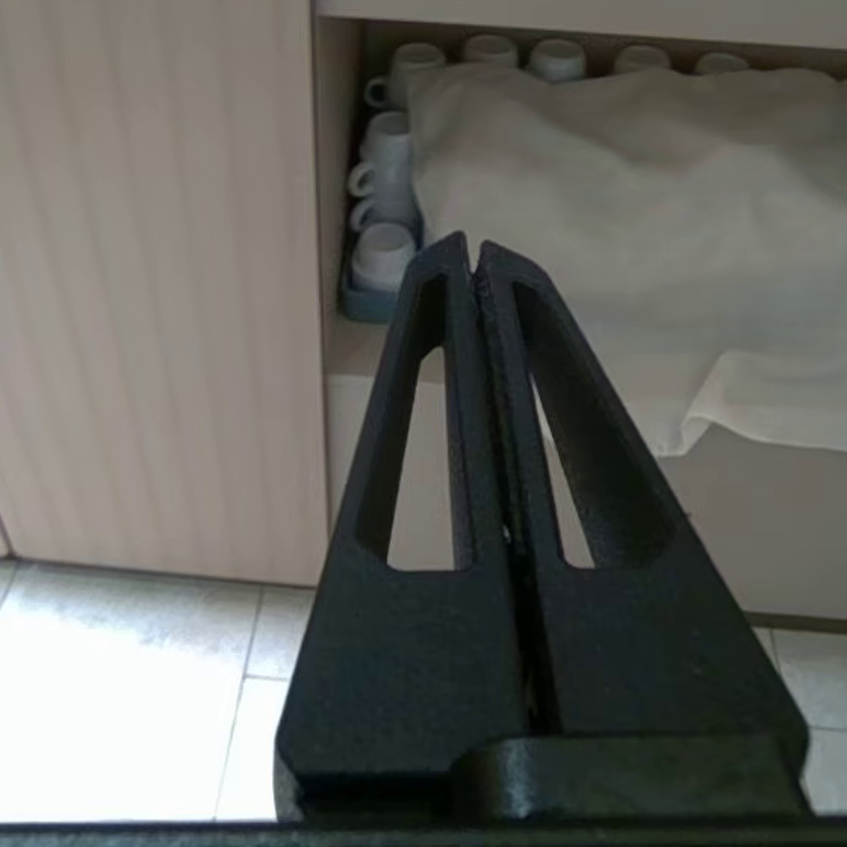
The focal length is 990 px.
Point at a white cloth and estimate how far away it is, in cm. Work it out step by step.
Location: (766, 241)
Edge pixels: (770, 443), (772, 69)
Size in the image = √((772 - 770)² + (443 - 69)²) = 374 px
Actual size ≈ 38.3 cm
Depth = focal length × actual size / size in the image = 990 × 38.3 / 374 = 101.4 cm
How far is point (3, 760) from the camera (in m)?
1.091
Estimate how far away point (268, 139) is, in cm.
79.6
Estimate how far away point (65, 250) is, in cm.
89.2
